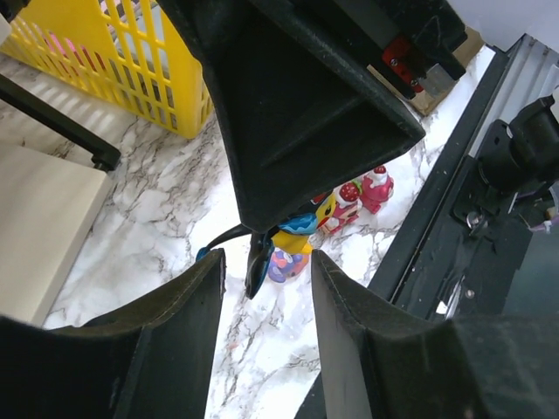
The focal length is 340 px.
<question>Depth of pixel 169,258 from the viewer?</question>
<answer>~37.2 cm</answer>
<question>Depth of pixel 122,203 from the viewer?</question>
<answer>~38.3 cm</answer>
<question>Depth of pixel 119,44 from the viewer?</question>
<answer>~29.7 cm</answer>
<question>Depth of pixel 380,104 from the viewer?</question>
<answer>~8.9 cm</answer>
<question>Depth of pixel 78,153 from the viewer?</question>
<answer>~39.2 cm</answer>
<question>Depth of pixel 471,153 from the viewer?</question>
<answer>~50.0 cm</answer>
